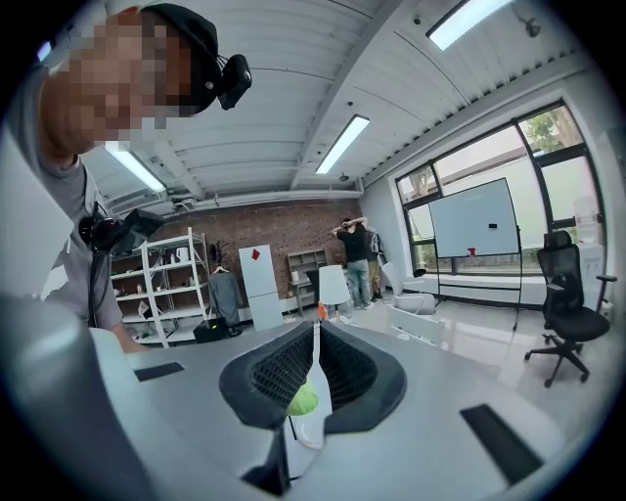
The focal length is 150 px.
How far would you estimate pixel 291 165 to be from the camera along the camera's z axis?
8.056 ft

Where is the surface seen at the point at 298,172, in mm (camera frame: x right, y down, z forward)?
(-267, -1392, 2422)

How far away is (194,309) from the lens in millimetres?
2107

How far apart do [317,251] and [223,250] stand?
201.0 centimetres

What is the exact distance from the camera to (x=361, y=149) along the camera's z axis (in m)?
2.210

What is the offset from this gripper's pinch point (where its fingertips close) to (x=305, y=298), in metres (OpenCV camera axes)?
(-0.176, 0.995, 3.065)

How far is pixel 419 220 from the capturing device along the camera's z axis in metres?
2.672

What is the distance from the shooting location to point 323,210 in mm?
3525

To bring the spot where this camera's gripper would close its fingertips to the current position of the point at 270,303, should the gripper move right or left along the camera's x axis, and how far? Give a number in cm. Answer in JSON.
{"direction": "left", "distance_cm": 74.5}

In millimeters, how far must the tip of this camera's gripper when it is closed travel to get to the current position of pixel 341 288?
617

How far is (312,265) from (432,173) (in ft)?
10.005

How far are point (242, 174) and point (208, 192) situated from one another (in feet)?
3.147

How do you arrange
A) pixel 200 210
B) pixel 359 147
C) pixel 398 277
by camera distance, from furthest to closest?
pixel 200 210 > pixel 359 147 > pixel 398 277

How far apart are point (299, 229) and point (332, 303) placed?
9.067ft

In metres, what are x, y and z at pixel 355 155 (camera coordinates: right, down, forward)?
(0.764, -1.774, 2.386)

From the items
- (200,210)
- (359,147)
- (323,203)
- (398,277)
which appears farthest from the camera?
(323,203)

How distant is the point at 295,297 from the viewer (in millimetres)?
3123

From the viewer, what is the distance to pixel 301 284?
2.863 metres

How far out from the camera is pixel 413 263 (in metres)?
2.872

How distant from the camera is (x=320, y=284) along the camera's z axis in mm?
741

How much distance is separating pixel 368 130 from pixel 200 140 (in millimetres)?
2303

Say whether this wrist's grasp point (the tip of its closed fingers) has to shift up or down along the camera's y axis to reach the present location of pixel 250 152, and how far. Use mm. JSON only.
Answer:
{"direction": "up", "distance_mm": 1538}

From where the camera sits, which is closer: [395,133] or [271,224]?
[395,133]

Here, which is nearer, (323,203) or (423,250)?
(423,250)

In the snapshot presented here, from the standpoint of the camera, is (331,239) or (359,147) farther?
(331,239)

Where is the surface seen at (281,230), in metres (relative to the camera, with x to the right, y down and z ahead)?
(-0.717, -0.462, 3.174)

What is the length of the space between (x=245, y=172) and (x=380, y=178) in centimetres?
287.7
